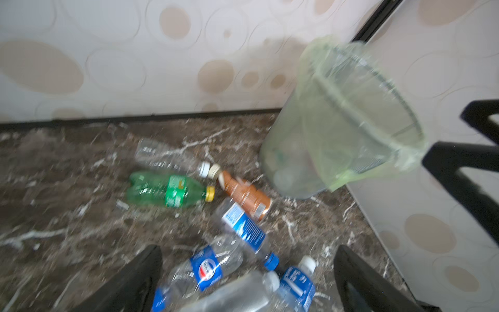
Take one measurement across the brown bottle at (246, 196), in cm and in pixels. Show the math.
Actual span ≈ 16.0 cm
Endpoints: (211, 168), (267, 212)
Span in pixels = √((267 - 211)² + (212 - 168)²) = 71 px
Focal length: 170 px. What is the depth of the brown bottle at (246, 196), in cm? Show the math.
Depth = focal length · actual span / span in pixels = 170 · 16.0 / 71 = 38.3 cm
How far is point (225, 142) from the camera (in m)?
0.509
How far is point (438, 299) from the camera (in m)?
0.499
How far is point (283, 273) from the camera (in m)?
0.392
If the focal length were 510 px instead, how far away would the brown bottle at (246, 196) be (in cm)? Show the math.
Depth = focal length · actual span / span in pixels = 510 · 16.0 / 71 = 114.9 cm
